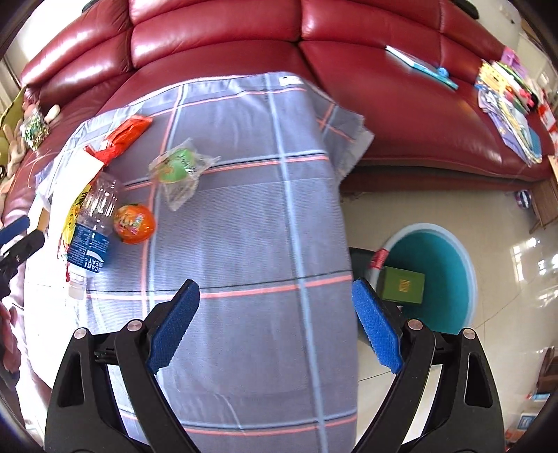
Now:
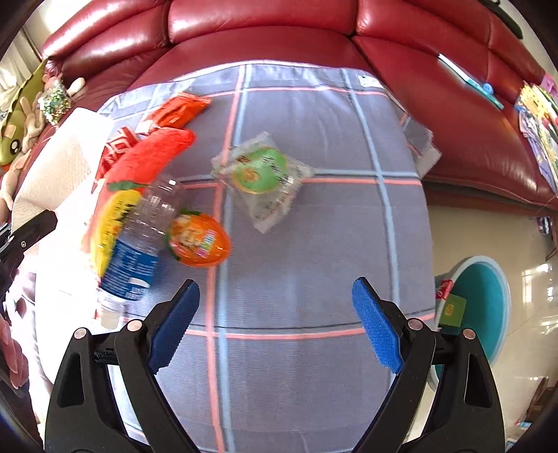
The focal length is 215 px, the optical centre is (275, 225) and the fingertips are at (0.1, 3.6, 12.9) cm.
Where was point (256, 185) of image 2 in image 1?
[171, 176]
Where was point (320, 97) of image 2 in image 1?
[239, 102]
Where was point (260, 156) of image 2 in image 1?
[177, 156]
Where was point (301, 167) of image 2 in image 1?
[206, 159]
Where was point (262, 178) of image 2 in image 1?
[175, 171]
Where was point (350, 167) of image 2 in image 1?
[255, 154]
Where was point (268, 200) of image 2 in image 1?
[180, 187]
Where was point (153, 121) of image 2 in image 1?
[109, 140]
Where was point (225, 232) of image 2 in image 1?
[153, 216]
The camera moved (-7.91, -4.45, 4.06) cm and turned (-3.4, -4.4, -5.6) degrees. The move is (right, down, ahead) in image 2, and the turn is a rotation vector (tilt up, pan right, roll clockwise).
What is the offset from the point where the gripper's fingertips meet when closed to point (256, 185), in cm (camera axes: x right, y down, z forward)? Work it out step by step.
Same point in image 1: (171, 176)
Lens distortion: too large to triangulate
Estimated depth ≈ 18.8 cm
Right of the camera = (x − centre x) × depth / focal length = (256 − 275) × 18.8 / 215 = -1.7 cm
Down from the camera = (y − centre y) × depth / focal length = (185 − 225) × 18.8 / 215 = -3.5 cm
Offset = (right, down, depth) − fingertips = (-1.7, -3.5, 18.8) − (0.1, 3.6, 12.9) = (-1.8, -7.1, 5.9) cm
Would the fingertips close on that exact spot? no
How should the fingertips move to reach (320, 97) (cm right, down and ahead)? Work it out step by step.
Same point in image 1: (239, 102)
Lens distortion: too large to triangulate
Estimated depth ≈ 26.3 cm
Right of the camera ≈ 6.4 cm
Down from the camera ≈ -18.3 cm
Offset = (right, down, depth) − fingertips = (6.4, -18.3, 26.3) − (0.1, 3.6, 12.9) = (6.3, -21.9, 13.4) cm
Would the fingertips close on that exact spot? no
